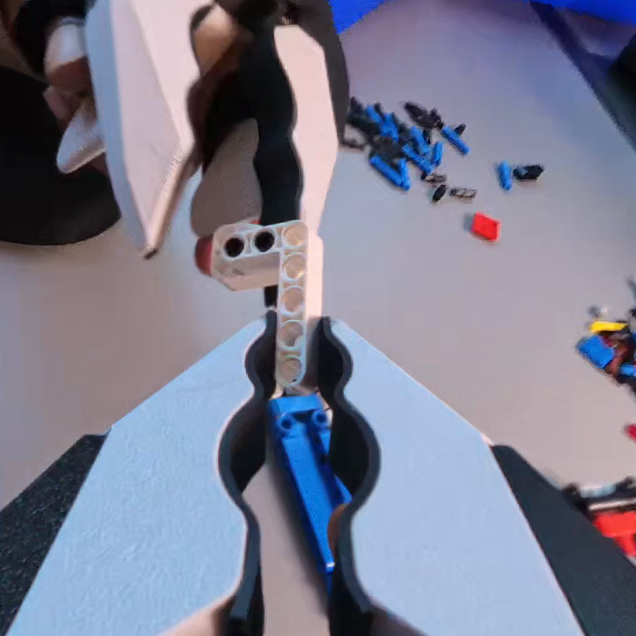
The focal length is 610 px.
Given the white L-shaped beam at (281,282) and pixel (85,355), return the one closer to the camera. The white L-shaped beam at (281,282).
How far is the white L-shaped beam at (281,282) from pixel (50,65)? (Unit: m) 0.118 m.
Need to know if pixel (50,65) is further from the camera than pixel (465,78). Nope.
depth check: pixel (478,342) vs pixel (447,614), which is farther Pixel (478,342).
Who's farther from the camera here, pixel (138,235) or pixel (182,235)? Pixel (182,235).
